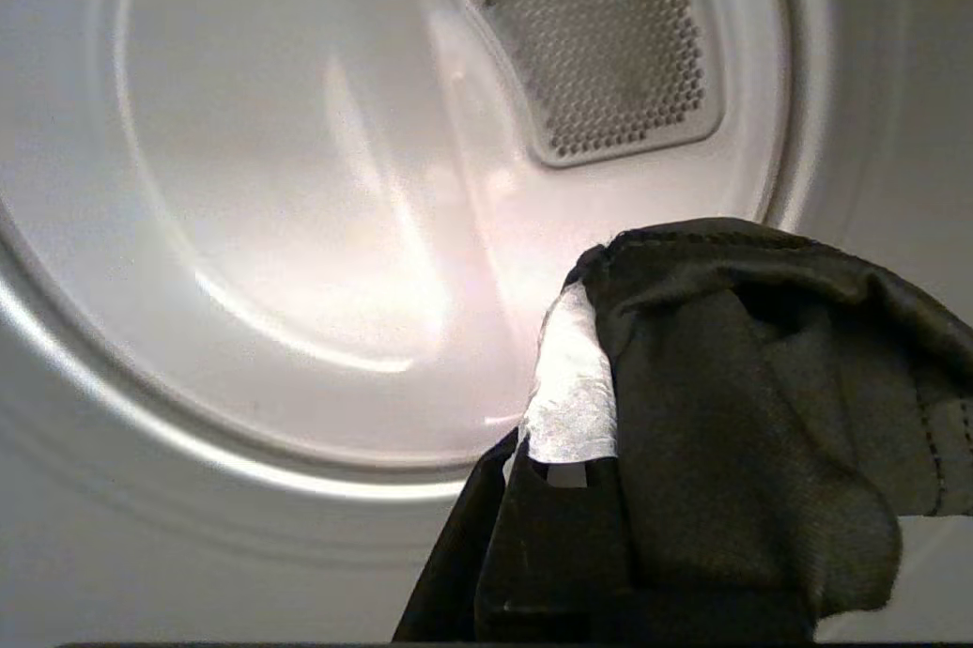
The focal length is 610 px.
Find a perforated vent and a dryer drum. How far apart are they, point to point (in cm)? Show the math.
Perforated vent: pixel (603, 65), depth ≈ 50.3 cm
Dryer drum: pixel (265, 263), depth ≈ 52.7 cm
Offset across the image ≈ 33.4 cm
Depth offset = 52.7 − 50.3 = 2.4 cm
Distance = √(offset across the image² + depth offset²) = √(33.4² + 2.4²) = 33.5 cm
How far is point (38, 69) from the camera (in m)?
0.433
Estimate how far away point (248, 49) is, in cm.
47.0
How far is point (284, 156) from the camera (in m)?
0.504
